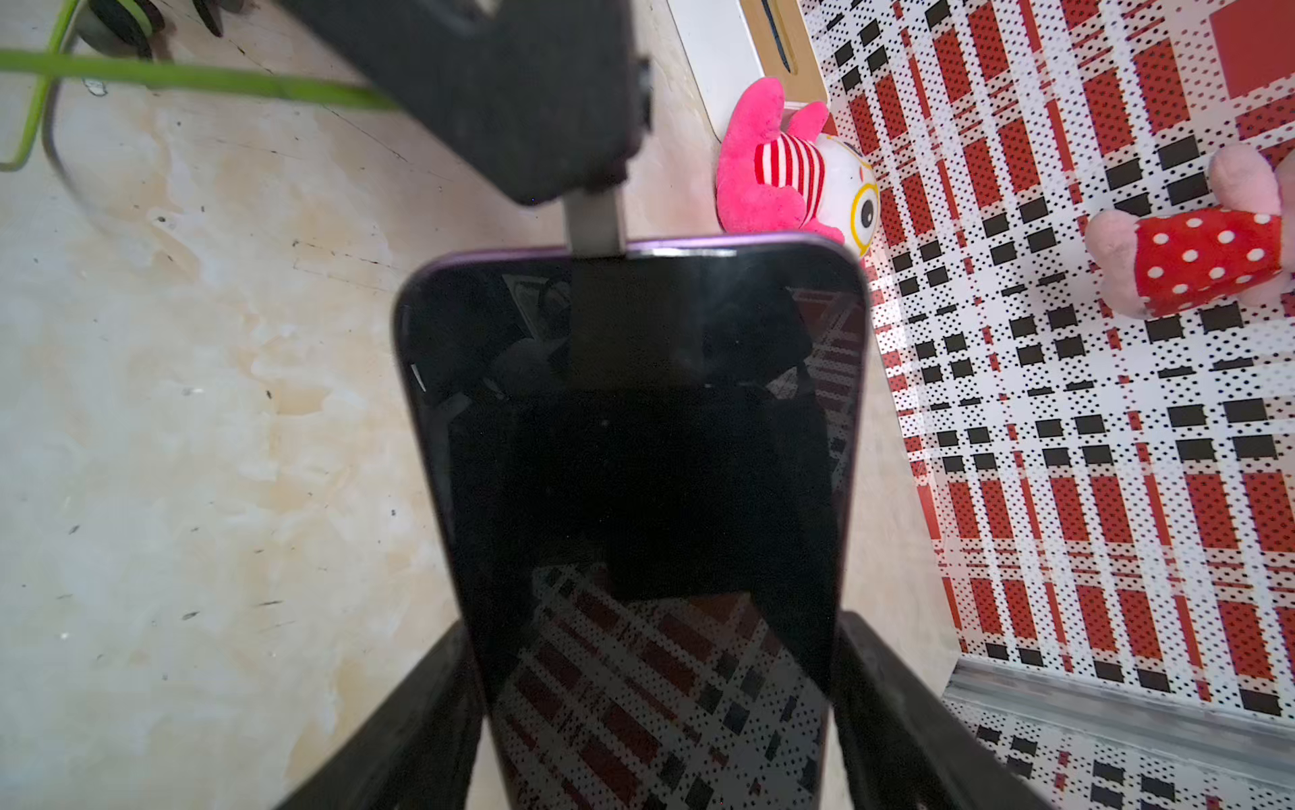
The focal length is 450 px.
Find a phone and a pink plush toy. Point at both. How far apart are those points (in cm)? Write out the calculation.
Phone: pixel (631, 395), depth ≈ 7.5 cm
Pink plush toy: pixel (793, 181), depth ≈ 36.9 cm
Gap in the image plane ≈ 20.2 cm
Depth gap = 36.9 - 7.5 = 29.4 cm
Straight-line distance = √(gap in the image plane² + depth gap²) = √(20.2² + 29.4²) = 35.7 cm
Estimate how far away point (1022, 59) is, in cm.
45.7
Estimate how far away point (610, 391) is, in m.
0.075
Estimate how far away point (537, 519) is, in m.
0.080
